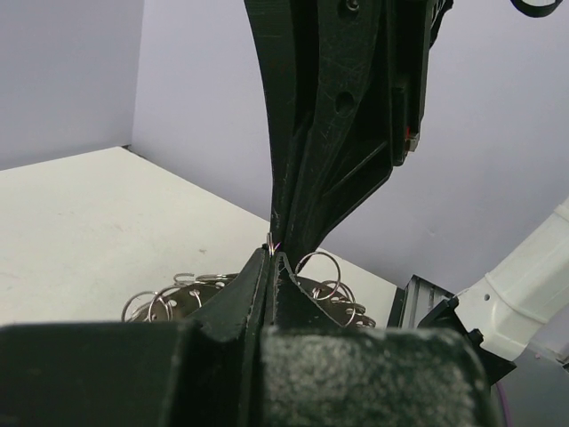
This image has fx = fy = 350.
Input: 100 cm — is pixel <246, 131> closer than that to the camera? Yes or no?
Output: yes
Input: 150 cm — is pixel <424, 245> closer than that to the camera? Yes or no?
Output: yes
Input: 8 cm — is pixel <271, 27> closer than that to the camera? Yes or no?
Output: no
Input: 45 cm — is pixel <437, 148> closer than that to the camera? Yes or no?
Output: no
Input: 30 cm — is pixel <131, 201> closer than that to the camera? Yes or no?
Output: no
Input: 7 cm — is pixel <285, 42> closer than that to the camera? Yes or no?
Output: no
